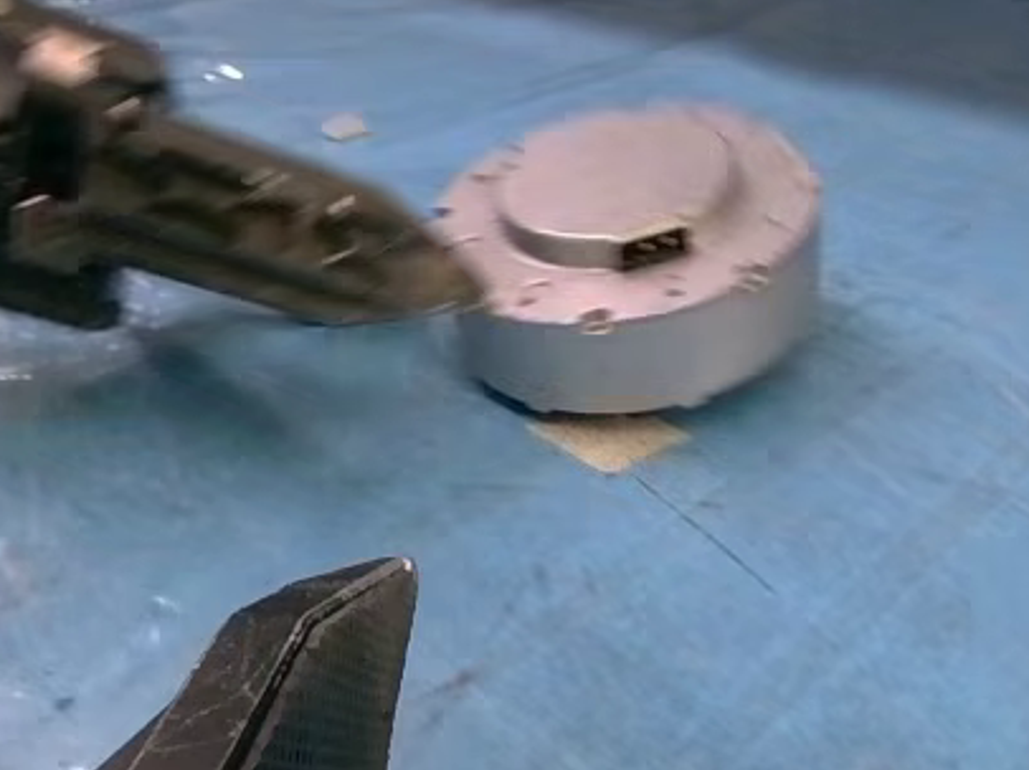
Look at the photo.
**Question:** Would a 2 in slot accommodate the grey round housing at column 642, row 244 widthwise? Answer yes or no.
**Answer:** no

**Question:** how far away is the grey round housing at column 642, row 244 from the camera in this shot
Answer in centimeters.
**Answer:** 21

